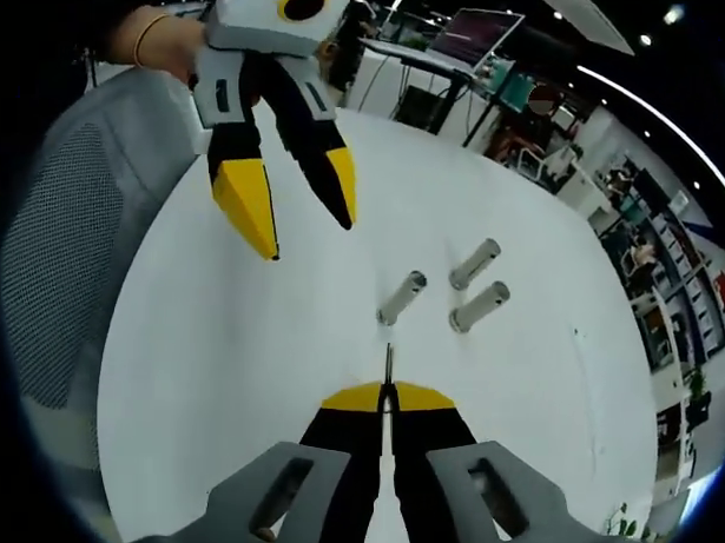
Operator: Which one's nearer, the point at 259,356 or the point at 356,119?
Robot: The point at 259,356 is the nearer one.
Operator: Is the point at 275,183 in front of the point at 248,432, as seen from the camera? Yes or no?
Robot: no
Operator: The point at 213,253 vs the point at 522,167: is the first one farther from the camera? Yes or no?
Robot: no
Operator: What distance is the point at 527,352 from the camera at?
Robot: About 23.3 centimetres.
Operator: How far is it from the point at 522,167 over to the point at 527,352?
Robot: That's roughly 241.5 centimetres.
